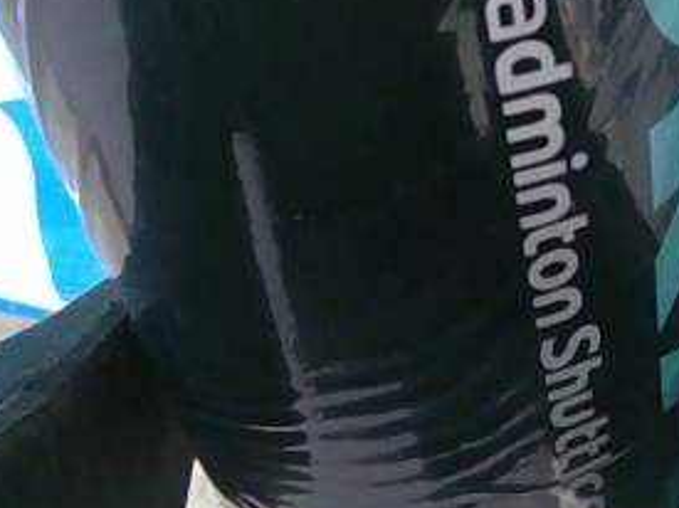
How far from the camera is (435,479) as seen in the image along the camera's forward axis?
0.106m

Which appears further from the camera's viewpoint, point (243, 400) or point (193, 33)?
point (243, 400)

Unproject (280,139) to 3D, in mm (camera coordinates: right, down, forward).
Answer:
(-4, -9, 85)

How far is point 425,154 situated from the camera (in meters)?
0.084

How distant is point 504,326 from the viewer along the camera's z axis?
0.095 metres

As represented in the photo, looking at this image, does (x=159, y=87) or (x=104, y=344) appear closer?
(x=159, y=87)

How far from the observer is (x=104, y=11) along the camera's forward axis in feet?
0.271

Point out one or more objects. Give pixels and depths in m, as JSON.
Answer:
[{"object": "tube", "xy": [383, 117], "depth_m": 0.082}]

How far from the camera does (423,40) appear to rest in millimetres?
78

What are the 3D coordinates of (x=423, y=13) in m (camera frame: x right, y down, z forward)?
(0.006, -0.018, 0.077)

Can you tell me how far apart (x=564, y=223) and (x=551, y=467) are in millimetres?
29

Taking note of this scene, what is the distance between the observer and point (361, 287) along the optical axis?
3.63 inches

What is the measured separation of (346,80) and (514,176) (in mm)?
16

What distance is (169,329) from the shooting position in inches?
4.28

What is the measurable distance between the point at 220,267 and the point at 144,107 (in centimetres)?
1.6

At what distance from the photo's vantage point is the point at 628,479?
11.2cm
